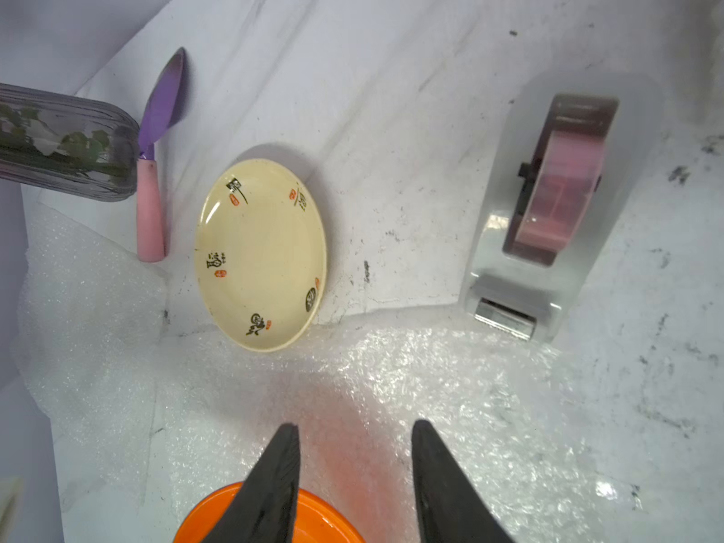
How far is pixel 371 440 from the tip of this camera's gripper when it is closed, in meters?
0.16

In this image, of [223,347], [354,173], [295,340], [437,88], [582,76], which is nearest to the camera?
[582,76]

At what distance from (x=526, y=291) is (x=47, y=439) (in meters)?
0.84

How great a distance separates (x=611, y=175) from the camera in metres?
0.12

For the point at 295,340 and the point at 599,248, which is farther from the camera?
the point at 295,340

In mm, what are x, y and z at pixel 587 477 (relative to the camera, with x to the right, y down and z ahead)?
(125, 107, 176)

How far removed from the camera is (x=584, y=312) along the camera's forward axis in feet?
0.56

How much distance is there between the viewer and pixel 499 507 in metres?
0.20

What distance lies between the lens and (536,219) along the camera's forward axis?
0.13 meters

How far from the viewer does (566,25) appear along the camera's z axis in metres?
0.17

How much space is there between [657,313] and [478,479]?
137 mm

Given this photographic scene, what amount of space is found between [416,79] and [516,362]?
0.18m

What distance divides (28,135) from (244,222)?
0.692 feet

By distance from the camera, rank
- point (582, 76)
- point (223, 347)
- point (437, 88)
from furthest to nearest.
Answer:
point (223, 347), point (437, 88), point (582, 76)

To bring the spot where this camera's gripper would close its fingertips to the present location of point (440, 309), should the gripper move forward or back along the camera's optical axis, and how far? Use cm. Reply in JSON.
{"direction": "forward", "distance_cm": 11.0}

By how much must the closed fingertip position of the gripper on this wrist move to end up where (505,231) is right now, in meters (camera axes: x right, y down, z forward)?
(0.074, -0.068, 0.057)

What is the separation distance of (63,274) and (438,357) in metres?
0.58

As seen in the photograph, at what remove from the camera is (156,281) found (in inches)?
14.01

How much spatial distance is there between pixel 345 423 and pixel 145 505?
36.3cm

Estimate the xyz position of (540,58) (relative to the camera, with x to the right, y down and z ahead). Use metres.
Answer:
(0.100, -0.112, 0.173)

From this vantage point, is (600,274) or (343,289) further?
(343,289)

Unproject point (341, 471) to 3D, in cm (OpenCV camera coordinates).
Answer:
(-1.7, 15.3, 25.1)

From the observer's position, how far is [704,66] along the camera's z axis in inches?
5.67

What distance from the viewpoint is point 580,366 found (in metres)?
0.17

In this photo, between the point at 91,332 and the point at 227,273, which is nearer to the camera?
the point at 227,273

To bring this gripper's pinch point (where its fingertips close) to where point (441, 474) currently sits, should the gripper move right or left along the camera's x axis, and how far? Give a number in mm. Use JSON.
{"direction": "right", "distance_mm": 22}

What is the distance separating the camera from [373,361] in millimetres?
232
